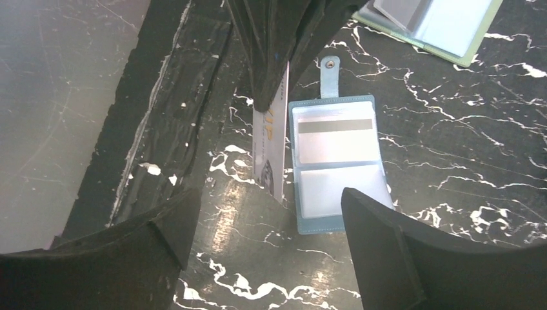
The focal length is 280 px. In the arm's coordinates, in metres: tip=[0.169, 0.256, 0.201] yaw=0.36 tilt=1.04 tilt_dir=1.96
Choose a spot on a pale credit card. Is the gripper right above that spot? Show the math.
Pale credit card: pixel (270, 121)
Going straight down, the gripper lands at: (273, 195)
Offset right in the image ≈ -0.002 m
Offset up in the image ≈ 0.047 m
Image right, in the arm's axes = (cos(yaw), sin(yaw)) = (cos(0.36), sin(0.36)) = (0.936, 0.352)
Image up, in the arm's axes = (-sin(yaw), cos(yaw)) = (-0.352, 0.936)
Move = offset right × image right + offset up × image up = -0.002 × (0.936, 0.352) + 0.047 × (-0.352, 0.936) = (-0.018, 0.043) m
Target = tip + move = (0.169, 0.256) + (-0.018, 0.043) = (0.151, 0.299) m
Distance to move = √((-0.018)² + 0.043²) = 0.047 m
Lined up (within 0.02 m)? 0.047 ≥ 0.02, so no
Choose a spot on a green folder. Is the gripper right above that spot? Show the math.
Green folder: pixel (375, 20)
Going straight down, the gripper lands at: (273, 195)
Offset right in the image ≈ 0.123 m
Offset up in the image ≈ 0.223 m
Image right, in the arm's axes = (cos(yaw), sin(yaw)) = (cos(0.36), sin(0.36)) = (0.936, 0.352)
Image up, in the arm's axes = (-sin(yaw), cos(yaw)) = (-0.352, 0.936)
Move = offset right × image right + offset up × image up = 0.123 × (0.936, 0.352) + 0.223 × (-0.352, 0.936) = (0.037, 0.252) m
Target = tip + move = (0.169, 0.256) + (0.037, 0.252) = (0.206, 0.508) m
Distance to move = √(0.037² + 0.252²) = 0.255 m
Lined up (within 0.02 m)? 0.255 ≥ 0.02, so no
